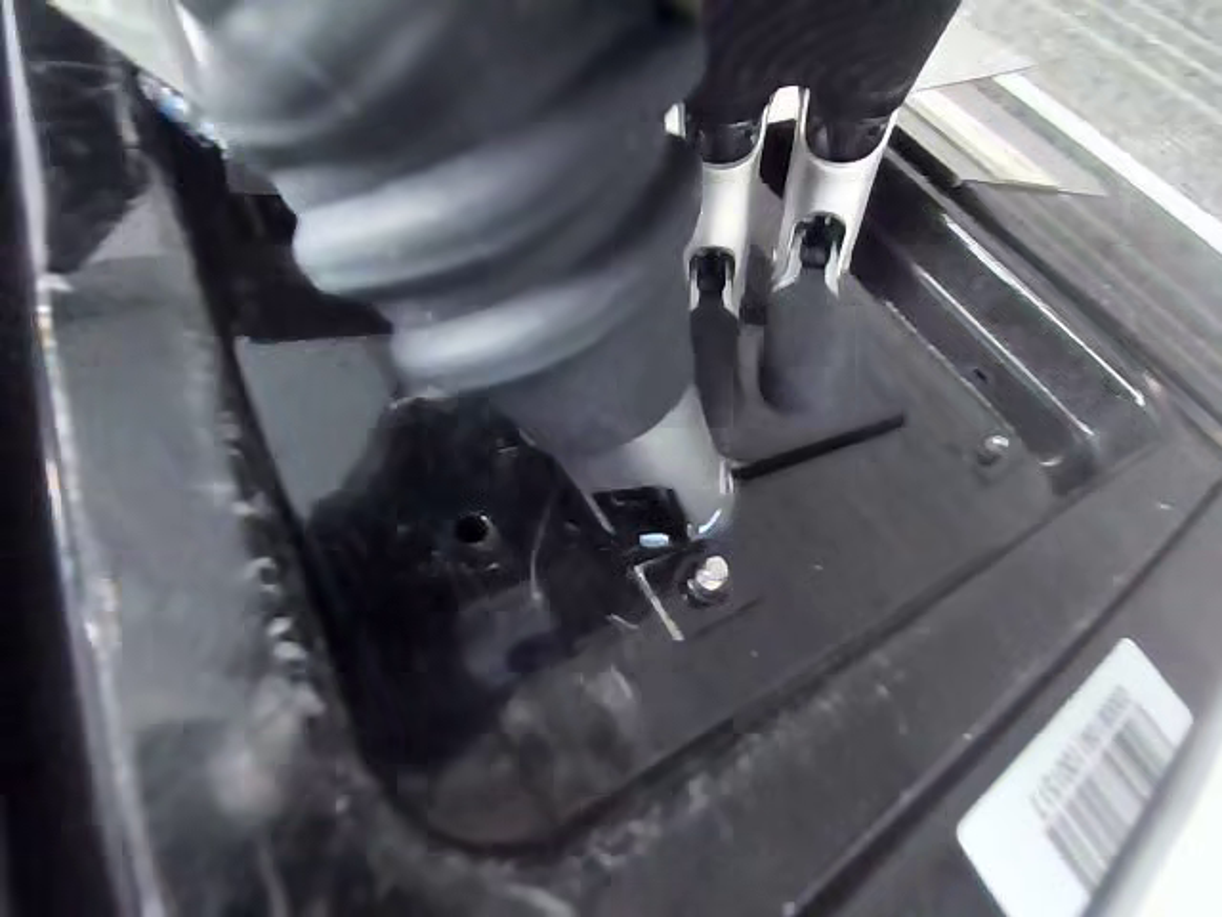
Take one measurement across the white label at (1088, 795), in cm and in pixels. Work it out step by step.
Real size ~ 1.9 cm
Opposite edges: (1029, 743), (1130, 833)
Apparent size = sqrt((1130 - 1029)**2 + (833 - 743)**2) = 135 px
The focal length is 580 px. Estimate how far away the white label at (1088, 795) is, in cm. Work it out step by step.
Depth = focal length * real size / apparent size = 580 * 1.9 / 135 = 8.2 cm
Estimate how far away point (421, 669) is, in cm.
8.1
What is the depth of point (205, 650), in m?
0.042
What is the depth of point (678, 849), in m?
0.056
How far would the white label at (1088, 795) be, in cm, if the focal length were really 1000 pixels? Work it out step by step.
Depth = focal length * real size / apparent size = 1000 * 1.9 / 135 = 14.1 cm
